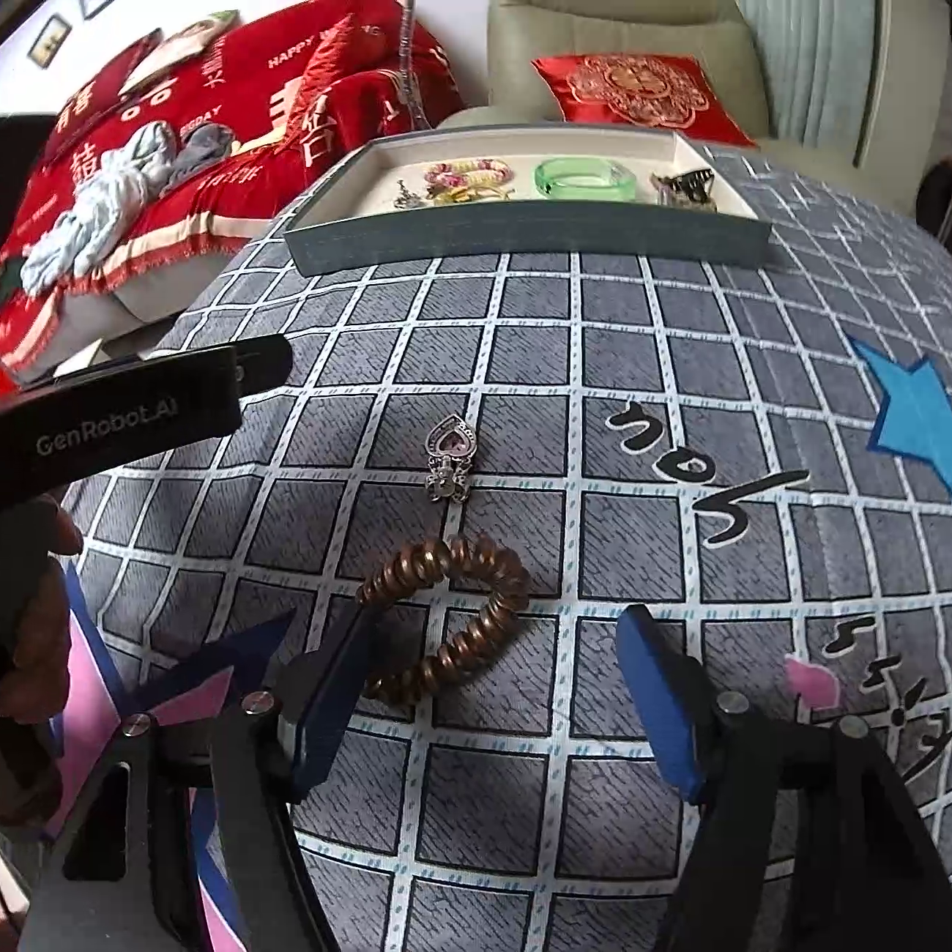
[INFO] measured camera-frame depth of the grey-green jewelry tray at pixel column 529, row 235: 22.0 cm
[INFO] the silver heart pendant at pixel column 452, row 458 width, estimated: 1.7 cm
